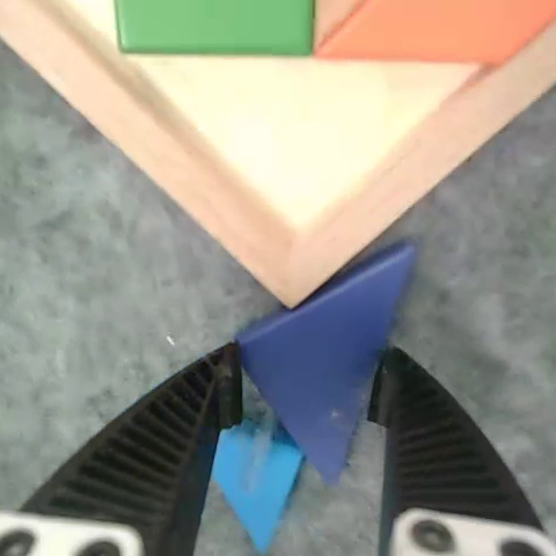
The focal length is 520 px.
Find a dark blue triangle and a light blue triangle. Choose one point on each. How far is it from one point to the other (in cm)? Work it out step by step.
Dark blue triangle: at (324, 349), depth ≈ 12.1 cm
Light blue triangle: at (255, 475), depth ≈ 13.5 cm
Gap across the image ≈ 3.8 cm
Depth gap = 13.5 - 12.1 = 1.4 cm
Straight-line distance = √(gap across the image² + depth gap²) = √(3.8² + 1.4²) = 4.0 cm
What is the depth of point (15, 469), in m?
0.145
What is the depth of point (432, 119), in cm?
10.3
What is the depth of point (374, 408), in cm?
11.1
